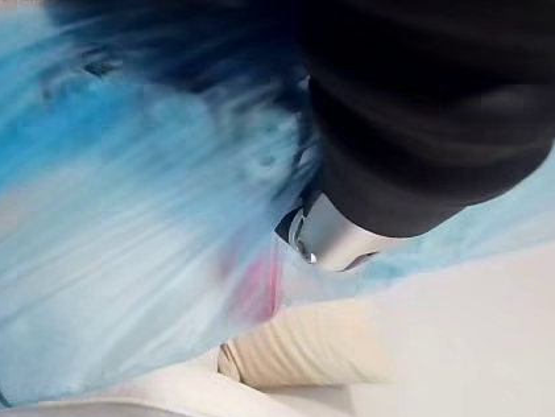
greater camera distance (the spot at pixel (58, 351), the spot at pixel (175, 67)) ... the spot at pixel (58, 351)
true distance the bag near (85, 203) to the spot at pixel (3, 164) ... 0.02 m
farther target (the spot at pixel (446, 228), the spot at pixel (3, 164)) ... the spot at pixel (446, 228)
nearest pick (the spot at pixel (284, 67), the bag near (85, 203)) ... the spot at pixel (284, 67)
